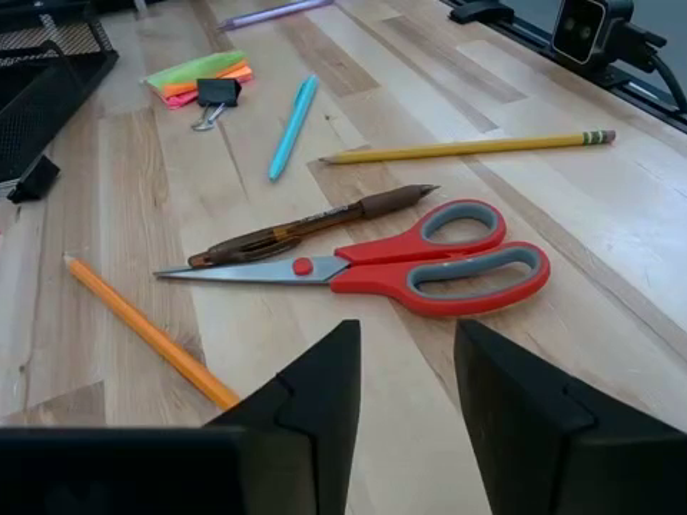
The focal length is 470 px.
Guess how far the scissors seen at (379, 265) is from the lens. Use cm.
Roughly 23.1 centimeters from the viewpoint.
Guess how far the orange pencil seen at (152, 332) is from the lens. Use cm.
Roughly 22.1 centimeters from the viewpoint.
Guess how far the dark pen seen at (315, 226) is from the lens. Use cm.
Roughly 26.0 centimeters from the viewpoint.
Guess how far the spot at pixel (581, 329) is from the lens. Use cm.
Roughly 20.3 centimeters from the viewpoint.
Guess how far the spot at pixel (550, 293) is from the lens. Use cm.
Roughly 21.8 centimeters from the viewpoint.
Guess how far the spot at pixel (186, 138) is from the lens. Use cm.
Roughly 35.4 centimeters from the viewpoint.
